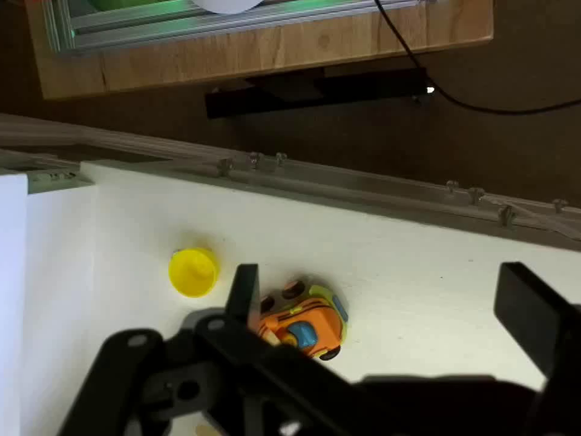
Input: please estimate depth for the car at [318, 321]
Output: 19.1 inches.
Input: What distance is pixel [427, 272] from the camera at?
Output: Around 20.2 inches.
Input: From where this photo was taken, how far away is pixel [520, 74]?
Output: Somewhere near 44.5 inches.
